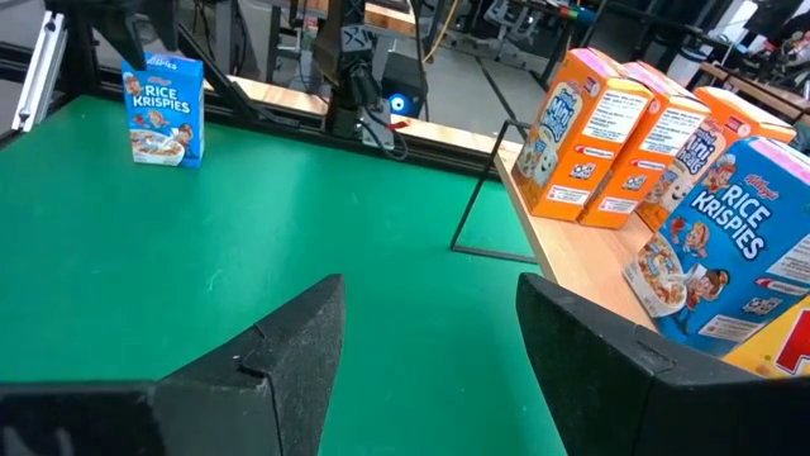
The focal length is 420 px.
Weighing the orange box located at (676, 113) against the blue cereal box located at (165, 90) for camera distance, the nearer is the orange box.
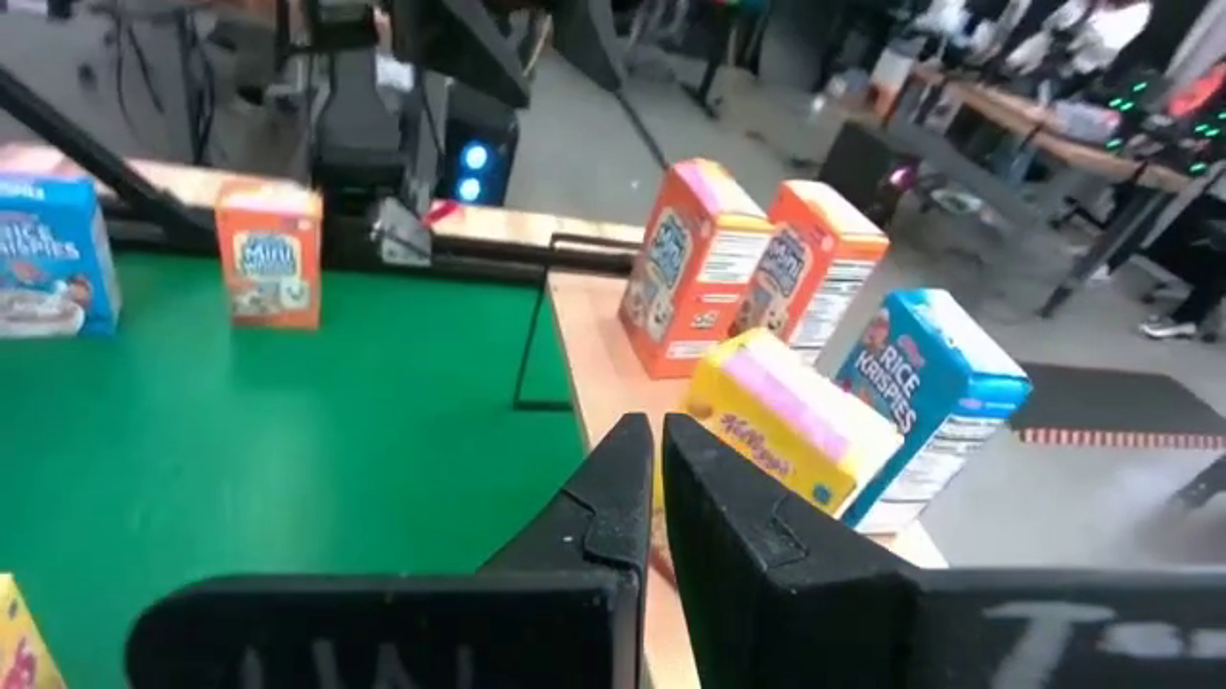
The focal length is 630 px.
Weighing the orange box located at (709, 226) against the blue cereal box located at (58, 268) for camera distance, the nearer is the orange box.
